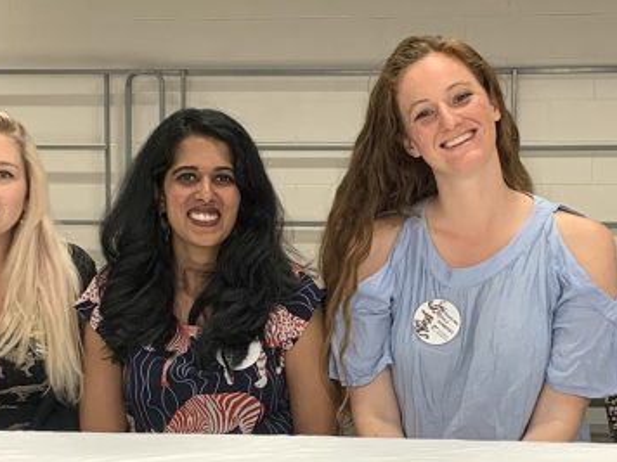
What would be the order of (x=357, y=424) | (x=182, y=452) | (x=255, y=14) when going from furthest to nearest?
(x=255, y=14)
(x=357, y=424)
(x=182, y=452)

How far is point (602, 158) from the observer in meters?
4.48

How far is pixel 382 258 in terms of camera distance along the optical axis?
73.8 inches

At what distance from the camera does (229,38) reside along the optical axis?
4619 mm

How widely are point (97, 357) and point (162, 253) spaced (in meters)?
0.20

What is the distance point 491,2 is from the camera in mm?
4457

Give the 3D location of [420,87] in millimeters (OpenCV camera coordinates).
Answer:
(175, -224, 1829)

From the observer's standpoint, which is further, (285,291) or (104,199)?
(104,199)

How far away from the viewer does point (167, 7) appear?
4639mm

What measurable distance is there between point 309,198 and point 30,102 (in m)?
1.17

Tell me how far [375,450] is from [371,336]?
1.72ft

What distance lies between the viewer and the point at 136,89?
4690mm

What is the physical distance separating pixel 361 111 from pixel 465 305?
2834 millimetres

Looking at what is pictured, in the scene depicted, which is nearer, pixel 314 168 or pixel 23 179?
pixel 23 179

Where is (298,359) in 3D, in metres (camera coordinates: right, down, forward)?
(-0.01, 0.20, 1.91)

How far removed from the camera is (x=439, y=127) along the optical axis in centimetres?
180

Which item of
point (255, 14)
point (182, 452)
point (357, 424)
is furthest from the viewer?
point (255, 14)

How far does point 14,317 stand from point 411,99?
73 centimetres

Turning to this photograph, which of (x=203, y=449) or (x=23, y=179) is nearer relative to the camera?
(x=203, y=449)

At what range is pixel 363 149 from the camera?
1.93 meters

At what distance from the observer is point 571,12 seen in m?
4.42

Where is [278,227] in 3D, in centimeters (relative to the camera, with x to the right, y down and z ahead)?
(-5, -1, 197)

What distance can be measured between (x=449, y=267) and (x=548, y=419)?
274 millimetres
